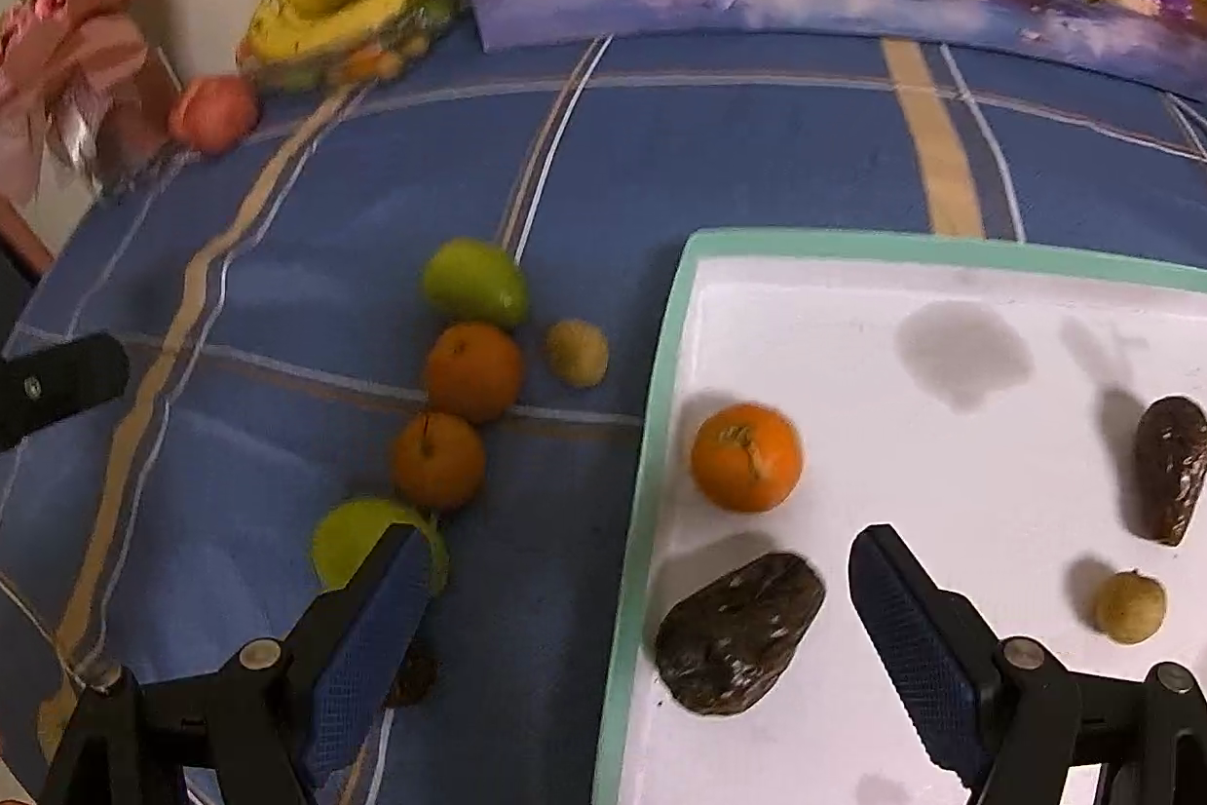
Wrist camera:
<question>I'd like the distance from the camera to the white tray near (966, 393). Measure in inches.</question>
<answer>7.9 inches</answer>
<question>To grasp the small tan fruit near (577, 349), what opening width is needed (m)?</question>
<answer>0.024 meters</answer>
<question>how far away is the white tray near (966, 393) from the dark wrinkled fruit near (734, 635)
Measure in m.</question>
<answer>0.129 meters</answer>
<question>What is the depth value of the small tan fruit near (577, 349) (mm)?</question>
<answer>224 millimeters</answer>
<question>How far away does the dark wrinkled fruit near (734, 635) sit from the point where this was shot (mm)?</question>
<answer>148 millimeters</answer>
